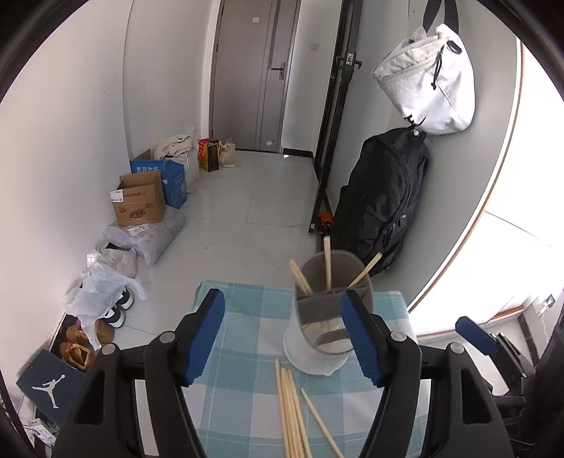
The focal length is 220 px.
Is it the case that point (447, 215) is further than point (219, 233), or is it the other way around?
point (219, 233)

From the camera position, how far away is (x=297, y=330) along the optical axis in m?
0.253

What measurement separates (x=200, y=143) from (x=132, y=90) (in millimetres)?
870

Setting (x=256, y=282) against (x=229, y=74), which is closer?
(x=256, y=282)

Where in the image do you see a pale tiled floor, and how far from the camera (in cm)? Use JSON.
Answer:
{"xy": [254, 211], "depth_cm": 139.8}

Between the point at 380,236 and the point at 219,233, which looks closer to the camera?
the point at 380,236

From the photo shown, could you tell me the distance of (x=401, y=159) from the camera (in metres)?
0.428

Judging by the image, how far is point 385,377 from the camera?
6.0cm

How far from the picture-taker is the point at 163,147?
1180 millimetres

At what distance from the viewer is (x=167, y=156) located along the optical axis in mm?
1193

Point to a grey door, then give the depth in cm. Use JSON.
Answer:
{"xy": [271, 70], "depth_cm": 177.8}

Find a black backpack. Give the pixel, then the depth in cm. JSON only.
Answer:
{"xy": [384, 201], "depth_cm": 47.3}

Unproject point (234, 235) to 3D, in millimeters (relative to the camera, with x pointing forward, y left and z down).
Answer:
(1194, 262, -29)

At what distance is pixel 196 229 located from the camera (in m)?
1.189

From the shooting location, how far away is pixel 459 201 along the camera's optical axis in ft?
1.130

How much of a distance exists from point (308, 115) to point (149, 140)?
1.663 meters

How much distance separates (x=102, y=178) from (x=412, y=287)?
1347 millimetres

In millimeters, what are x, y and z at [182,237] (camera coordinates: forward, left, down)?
(1120, 551, -18)

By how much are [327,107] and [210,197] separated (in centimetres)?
141.6

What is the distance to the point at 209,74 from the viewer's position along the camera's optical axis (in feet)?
5.676
